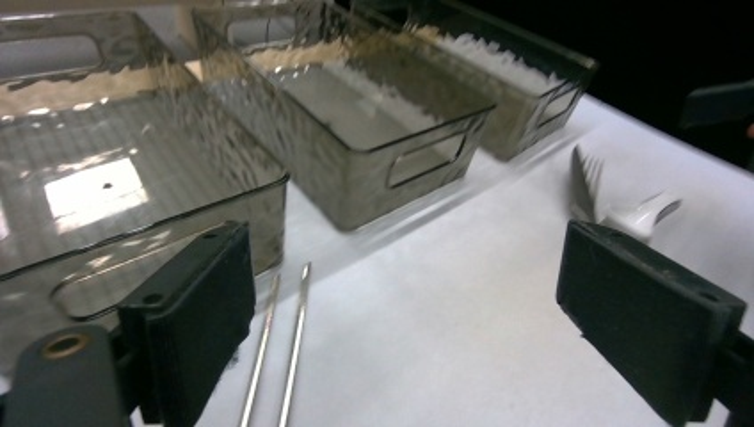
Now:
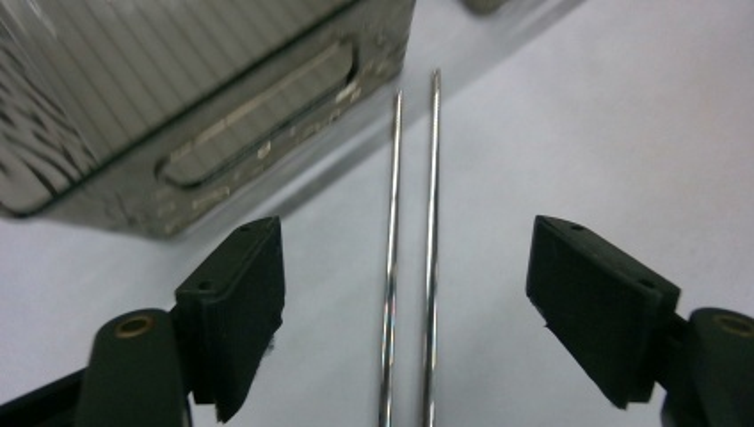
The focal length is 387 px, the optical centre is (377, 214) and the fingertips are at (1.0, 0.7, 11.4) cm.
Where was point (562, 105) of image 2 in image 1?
[402, 291]
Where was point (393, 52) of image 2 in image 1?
[272, 241]
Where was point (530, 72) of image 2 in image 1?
[378, 268]
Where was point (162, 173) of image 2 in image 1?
[56, 297]
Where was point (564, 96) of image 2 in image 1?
[403, 285]
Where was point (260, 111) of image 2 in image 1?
[151, 261]
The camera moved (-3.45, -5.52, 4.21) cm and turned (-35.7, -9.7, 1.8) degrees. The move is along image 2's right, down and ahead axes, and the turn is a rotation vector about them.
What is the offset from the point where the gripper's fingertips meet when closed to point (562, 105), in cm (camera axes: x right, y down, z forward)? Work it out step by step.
In image 1: (402, 291)
Lens distortion: small
With the camera's turn undone = (402, 291) rotated by (35.7, 9.7, -1.8) degrees = (475, 34)
Disparity in x = 475 - 562 = -87 px
Pixels from centre = 475 - 377 = 98 px
Depth = (focal length * move right - pixels from centre * move ahead) / disparity = (387 * (-3.45) - 98 * 4.21) / (-87) = (-1335.15 - 412.58) / (-87) = -1747.73 / (-87) = 20.1 cm
Right of the camera = (x - centre x) * depth / focal length = (562 - 377) * 20.1 / 387 = 9.6 cm
Down from the camera = (y - centre y) * depth / focal length = (105 - 214) * 20.1 / 387 = -5.7 cm
From the fingertips = (right, down, depth) - fingertips = (9.6, -5.7, 20.1) - (1.0, 0.7, 11.4) = (8.6, -6.4, 8.7) cm
Would the fingertips close on that exact spot? no
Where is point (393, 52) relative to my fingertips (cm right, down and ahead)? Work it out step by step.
In image 1: (272, 241)
Lens distortion: small
With the camera's turn undone = (272, 241) rotated by (35.7, 9.7, -1.8) degrees = (327, -19)
Disparity in y = -19 - 52 = -71 px
Pixels from centre = -19 - 214 = -233 px
Depth = (focal length * move down - pixels from centre * move ahead) / disparity = (387 * (-5.52) - (-233) * 4.21) / (-71) = (-2136.24 - (-980.93)) / (-71) = -1155.31 / (-71) = 16.3 cm
Right of the camera = (x - centre x) * depth / focal length = (393 - 377) * 16.3 / 387 = 0.7 cm
Down from the camera = (y - centre y) * depth / focal length = (52 - 214) * 16.3 / 387 = -6.8 cm
From the fingertips = (right, down, depth) - fingertips = (0.7, -6.8, 16.3) - (1.0, 0.7, 11.4) = (-0.3, -7.5, 4.9) cm
Would the fingertips close on that exact spot? no
